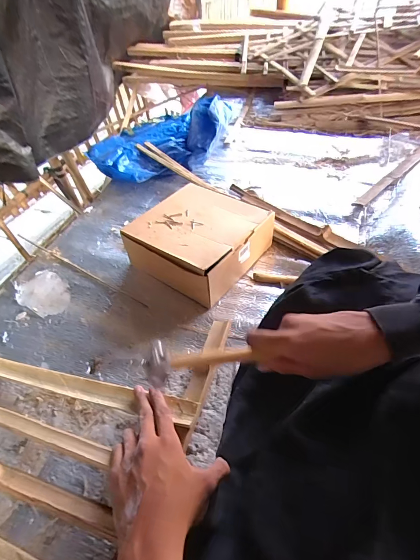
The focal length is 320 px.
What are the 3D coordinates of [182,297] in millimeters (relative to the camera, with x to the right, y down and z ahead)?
(-61, 39, 719)

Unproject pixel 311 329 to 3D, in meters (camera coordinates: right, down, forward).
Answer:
(0.111, 0.054, 0.352)

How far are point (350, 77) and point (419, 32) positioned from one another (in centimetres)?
33.0

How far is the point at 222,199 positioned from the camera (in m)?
0.788

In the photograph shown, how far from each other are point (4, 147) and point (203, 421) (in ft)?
3.713

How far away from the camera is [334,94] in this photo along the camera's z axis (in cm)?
123.0

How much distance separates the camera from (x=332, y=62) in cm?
126.0

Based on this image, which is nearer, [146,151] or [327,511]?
[327,511]

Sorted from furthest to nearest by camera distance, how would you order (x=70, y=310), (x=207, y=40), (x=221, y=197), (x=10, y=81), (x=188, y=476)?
(x=207, y=40) > (x=10, y=81) > (x=221, y=197) > (x=70, y=310) > (x=188, y=476)

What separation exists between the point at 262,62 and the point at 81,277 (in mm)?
1280

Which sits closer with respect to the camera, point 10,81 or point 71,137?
point 10,81

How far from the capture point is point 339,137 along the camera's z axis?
113.3cm

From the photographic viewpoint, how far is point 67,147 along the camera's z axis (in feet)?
4.569

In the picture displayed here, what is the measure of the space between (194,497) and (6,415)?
350 mm

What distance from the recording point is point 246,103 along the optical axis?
147.3 cm

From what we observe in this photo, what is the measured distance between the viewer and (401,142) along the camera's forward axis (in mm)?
1064

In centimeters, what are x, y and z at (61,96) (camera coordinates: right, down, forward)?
(-58.1, -71.4, 125.7)

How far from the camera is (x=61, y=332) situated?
674mm

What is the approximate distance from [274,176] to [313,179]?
0.392 feet

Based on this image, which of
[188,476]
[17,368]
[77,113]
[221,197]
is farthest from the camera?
[77,113]

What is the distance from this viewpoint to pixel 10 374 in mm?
589

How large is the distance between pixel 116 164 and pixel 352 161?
0.753 m

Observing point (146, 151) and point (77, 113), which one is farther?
point (77, 113)
